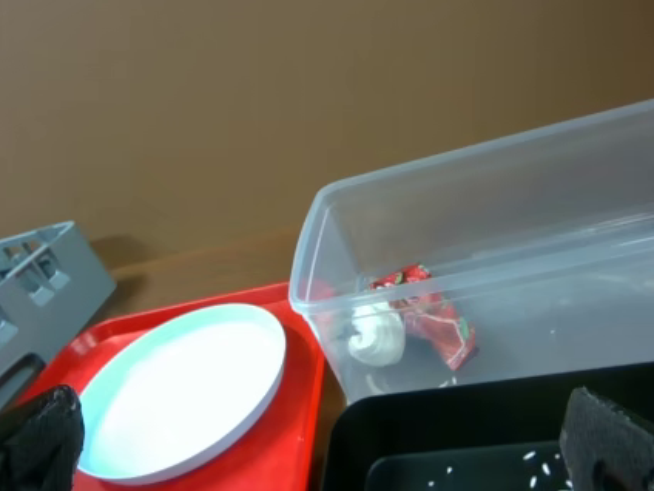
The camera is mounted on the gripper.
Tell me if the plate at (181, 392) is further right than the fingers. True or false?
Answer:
False.
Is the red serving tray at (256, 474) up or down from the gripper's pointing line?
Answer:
down
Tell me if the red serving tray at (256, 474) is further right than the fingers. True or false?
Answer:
False.
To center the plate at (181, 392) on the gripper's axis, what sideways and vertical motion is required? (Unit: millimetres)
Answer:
118 to the left, then 225 down
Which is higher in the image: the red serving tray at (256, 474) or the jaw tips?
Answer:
The jaw tips.
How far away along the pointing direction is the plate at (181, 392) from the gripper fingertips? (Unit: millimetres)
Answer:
246
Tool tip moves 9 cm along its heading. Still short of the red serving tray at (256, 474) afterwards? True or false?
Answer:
True.
